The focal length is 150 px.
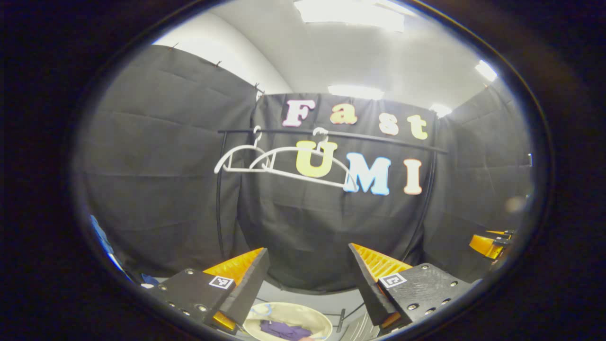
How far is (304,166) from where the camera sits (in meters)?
1.17

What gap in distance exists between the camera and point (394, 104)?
962mm

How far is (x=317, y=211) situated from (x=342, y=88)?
2785mm

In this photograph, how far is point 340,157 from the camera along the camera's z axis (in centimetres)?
110.3

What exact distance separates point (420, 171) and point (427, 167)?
79 millimetres

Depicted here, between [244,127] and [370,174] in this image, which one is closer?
[370,174]

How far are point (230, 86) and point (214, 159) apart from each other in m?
0.81

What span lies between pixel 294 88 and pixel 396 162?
2913 millimetres

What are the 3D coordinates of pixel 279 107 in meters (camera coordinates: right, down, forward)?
(-0.229, -0.714, 1.322)

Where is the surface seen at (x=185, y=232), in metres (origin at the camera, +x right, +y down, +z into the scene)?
(-0.876, 0.510, 0.782)

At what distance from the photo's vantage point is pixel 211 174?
1028 millimetres

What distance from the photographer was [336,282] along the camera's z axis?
0.94 metres

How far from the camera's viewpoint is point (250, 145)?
126.5cm

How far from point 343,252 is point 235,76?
79.84 inches

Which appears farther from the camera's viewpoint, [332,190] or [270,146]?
[270,146]

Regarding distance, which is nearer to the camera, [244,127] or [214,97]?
[214,97]

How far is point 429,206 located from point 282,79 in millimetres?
3009

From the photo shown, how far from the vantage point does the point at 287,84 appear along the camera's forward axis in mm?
2513

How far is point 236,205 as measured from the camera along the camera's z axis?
120.1cm

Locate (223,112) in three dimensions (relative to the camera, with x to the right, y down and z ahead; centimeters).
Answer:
(-68.6, -58.2, 108.0)

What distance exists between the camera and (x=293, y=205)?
108.5cm
